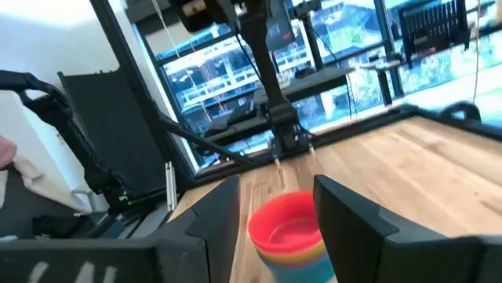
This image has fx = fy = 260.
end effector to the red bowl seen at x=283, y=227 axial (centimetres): 22
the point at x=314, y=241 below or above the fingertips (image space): below
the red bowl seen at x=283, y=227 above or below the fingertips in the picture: below
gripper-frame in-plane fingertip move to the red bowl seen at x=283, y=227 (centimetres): right 3; down 20
